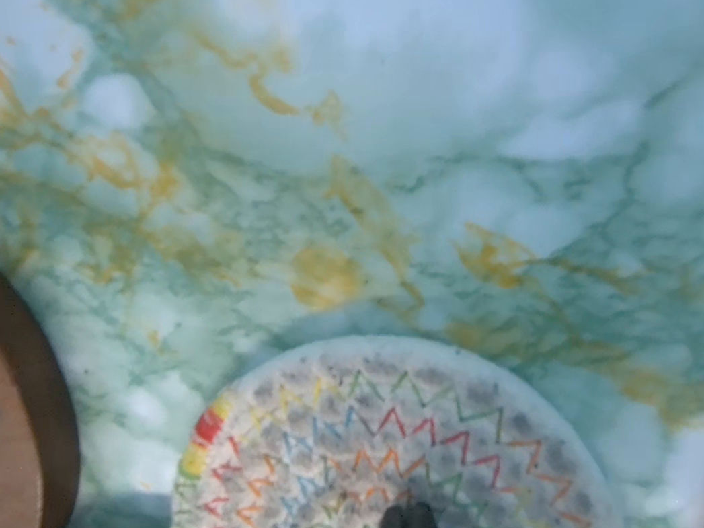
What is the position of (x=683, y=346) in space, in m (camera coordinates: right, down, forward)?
(0.062, 0.014, 0.079)

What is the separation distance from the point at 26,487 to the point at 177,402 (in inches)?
1.58

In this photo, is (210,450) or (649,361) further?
(210,450)

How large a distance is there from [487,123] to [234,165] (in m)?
0.050

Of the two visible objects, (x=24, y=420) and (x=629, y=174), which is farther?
(x=24, y=420)

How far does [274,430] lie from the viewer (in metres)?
0.097

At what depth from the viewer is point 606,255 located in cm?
8.0

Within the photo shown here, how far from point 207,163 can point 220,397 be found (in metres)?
0.047

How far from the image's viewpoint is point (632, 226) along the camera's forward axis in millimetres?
79

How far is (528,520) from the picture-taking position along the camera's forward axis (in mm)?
87

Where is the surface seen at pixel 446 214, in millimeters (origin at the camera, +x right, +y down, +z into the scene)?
(19, -9, 87)

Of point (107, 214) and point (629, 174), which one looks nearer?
point (629, 174)

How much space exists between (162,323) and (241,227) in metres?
0.029

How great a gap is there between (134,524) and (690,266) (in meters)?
0.140

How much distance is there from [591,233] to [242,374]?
0.257 ft

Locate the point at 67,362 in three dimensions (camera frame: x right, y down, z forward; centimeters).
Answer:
(-6.8, 2.2, 11.5)

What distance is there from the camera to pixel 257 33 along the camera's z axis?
8.9cm

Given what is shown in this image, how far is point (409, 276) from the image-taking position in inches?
3.55

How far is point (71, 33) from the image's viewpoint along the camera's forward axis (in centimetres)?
9.9

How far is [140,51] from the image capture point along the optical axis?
0.314 ft

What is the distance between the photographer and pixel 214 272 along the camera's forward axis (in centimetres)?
10.0
